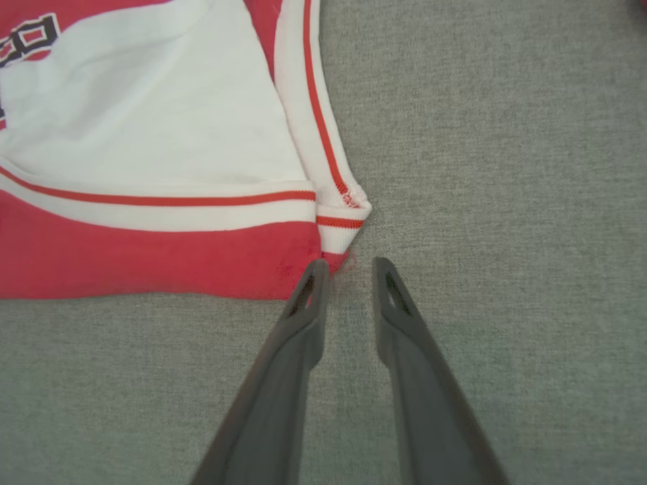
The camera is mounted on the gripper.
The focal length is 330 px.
Depth check: which is nearer the camera, the point at (312, 22) or the point at (577, 174)? Answer: The point at (577, 174).
farther from camera: the point at (54, 245) or the point at (566, 429)? Answer: My answer is the point at (54, 245).
how far away is the point at (127, 280) from the camera in this shot Answer: That's 15.1 cm.
